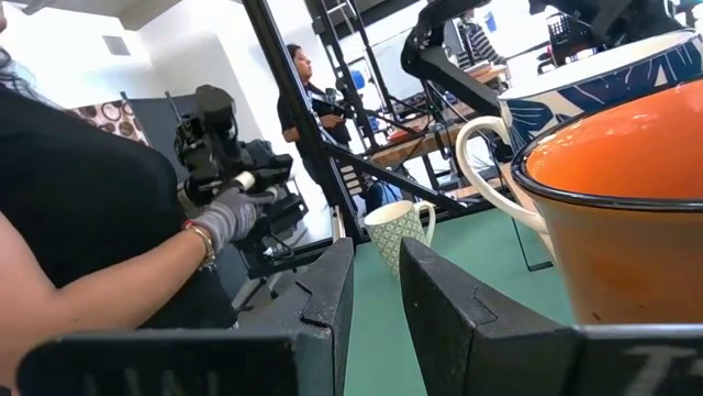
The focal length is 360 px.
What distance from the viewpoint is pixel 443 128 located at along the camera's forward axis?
1458mm

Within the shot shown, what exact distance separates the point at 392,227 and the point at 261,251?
369mm

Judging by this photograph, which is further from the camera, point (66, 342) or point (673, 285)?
point (673, 285)

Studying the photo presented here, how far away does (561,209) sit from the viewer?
3.31 inches

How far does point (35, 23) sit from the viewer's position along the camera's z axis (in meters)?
2.610

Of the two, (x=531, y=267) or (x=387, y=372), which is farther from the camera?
(x=531, y=267)

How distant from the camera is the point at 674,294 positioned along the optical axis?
7.2 cm

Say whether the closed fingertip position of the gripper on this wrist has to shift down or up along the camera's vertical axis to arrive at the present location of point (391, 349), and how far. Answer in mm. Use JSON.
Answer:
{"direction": "down", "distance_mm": 159}

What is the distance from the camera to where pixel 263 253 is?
30.61 inches

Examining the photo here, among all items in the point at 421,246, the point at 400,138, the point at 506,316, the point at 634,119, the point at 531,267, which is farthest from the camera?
the point at 400,138

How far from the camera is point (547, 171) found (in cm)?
12.0

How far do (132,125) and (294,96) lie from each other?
173.5cm

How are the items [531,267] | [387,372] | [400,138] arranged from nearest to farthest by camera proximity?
[387,372], [531,267], [400,138]

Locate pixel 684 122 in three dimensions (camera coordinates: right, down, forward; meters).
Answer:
(0.121, -0.028, 0.129)

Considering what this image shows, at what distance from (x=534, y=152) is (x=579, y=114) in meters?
0.046

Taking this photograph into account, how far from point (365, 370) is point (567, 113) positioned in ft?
1.149

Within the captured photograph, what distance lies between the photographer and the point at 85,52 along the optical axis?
278.1cm

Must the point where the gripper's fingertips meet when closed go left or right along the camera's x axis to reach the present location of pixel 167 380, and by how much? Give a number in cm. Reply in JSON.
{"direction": "left", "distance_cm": 3.0}

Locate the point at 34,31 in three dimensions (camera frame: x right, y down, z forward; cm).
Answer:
(-231.4, -121.4, 258.1)

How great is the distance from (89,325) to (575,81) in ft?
1.499

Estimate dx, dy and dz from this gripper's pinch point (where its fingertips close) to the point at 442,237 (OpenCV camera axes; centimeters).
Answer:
(15.1, 5.1, 53.8)

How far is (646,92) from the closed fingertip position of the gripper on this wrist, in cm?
11.9

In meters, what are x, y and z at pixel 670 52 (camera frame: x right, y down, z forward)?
(0.123, -0.056, 0.137)

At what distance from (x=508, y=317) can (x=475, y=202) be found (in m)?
0.642

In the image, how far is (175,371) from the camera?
0.037 meters

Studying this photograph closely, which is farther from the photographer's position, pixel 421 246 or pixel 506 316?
pixel 421 246

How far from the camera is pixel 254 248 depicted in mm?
765
